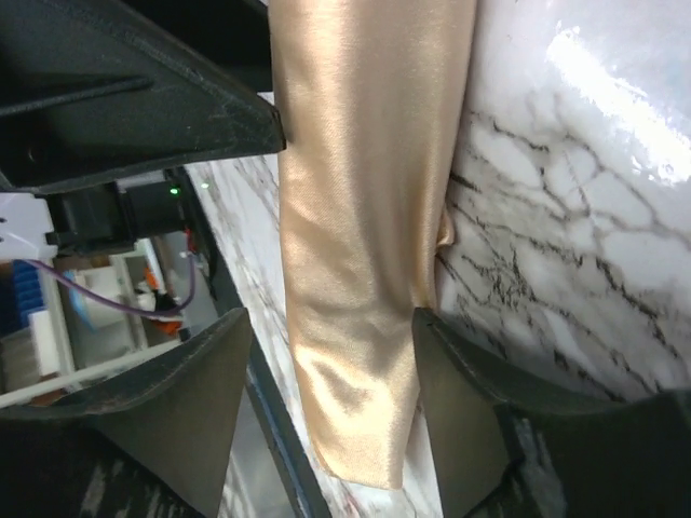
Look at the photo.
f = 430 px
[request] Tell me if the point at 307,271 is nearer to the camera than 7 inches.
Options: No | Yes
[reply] Yes
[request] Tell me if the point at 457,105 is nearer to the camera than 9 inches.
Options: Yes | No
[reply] Yes
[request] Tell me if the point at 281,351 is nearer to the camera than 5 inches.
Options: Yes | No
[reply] No
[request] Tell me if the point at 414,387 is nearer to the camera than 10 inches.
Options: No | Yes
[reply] Yes
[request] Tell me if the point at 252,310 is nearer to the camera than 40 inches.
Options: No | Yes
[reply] Yes
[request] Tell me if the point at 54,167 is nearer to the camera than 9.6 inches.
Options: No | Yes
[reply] Yes
